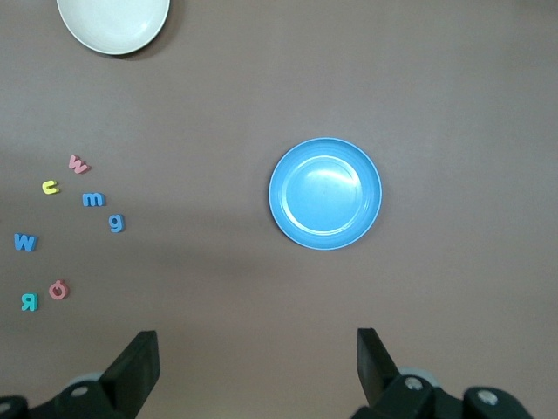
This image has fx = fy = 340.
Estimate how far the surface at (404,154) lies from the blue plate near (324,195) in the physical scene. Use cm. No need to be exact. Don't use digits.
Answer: sixteen centimetres
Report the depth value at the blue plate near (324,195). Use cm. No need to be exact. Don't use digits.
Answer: sixty-one centimetres
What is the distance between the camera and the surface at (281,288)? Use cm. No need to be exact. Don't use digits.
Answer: sixty-four centimetres
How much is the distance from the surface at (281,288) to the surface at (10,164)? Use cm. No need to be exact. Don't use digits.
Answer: fifty-seven centimetres
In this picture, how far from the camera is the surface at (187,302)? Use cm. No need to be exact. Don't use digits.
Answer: sixty-five centimetres
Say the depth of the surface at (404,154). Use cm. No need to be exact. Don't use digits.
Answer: sixty centimetres
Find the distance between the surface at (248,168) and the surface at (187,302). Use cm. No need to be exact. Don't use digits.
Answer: twenty-eight centimetres
